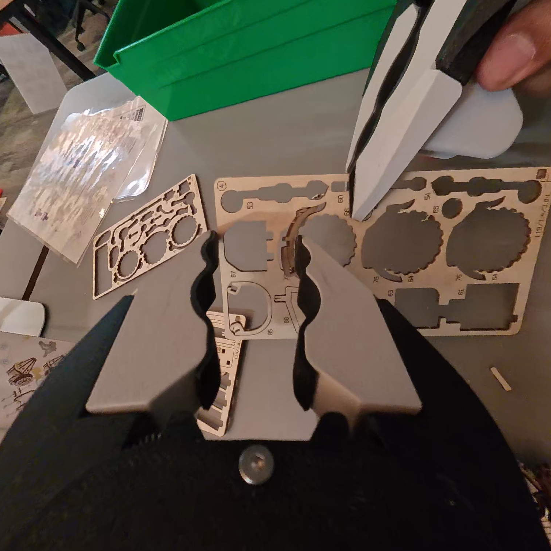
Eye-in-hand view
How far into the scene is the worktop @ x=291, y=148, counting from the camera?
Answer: About 28.2 centimeters from the camera.
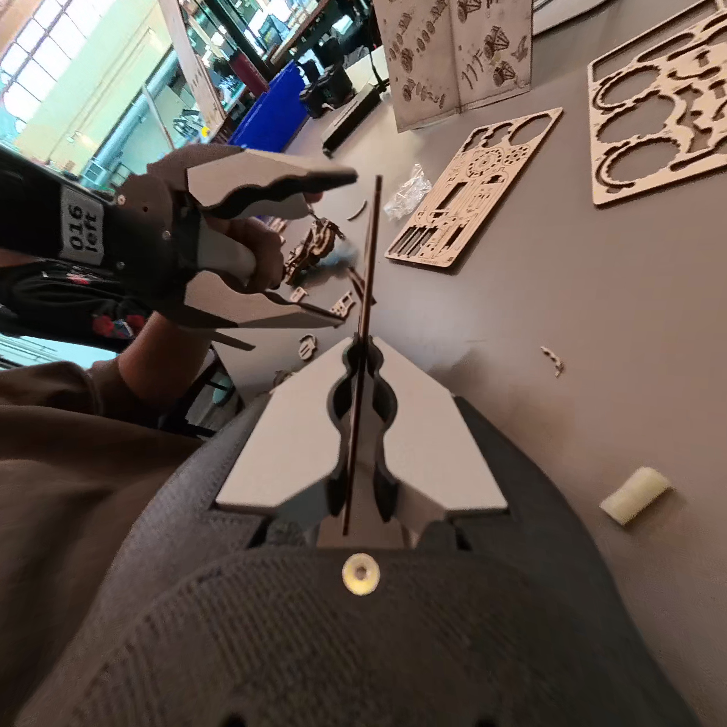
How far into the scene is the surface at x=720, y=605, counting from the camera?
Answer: About 10.4 centimeters from the camera.
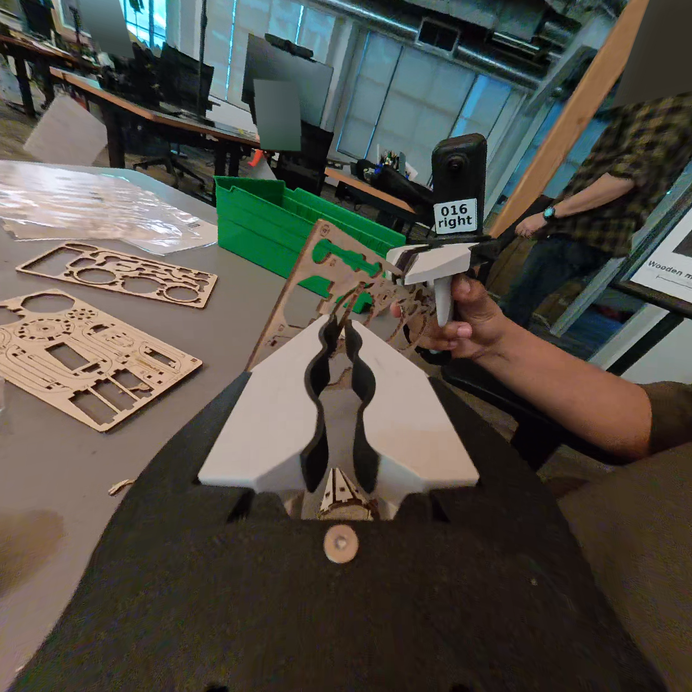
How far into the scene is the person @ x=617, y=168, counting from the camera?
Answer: About 108.8 centimeters from the camera.
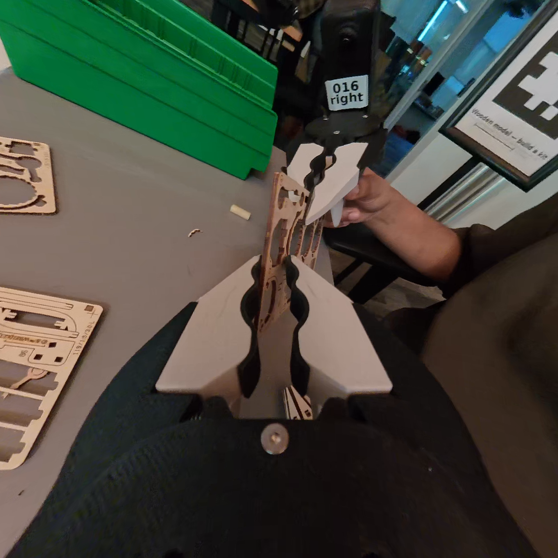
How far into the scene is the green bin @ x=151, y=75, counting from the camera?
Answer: About 24.5 centimeters from the camera.
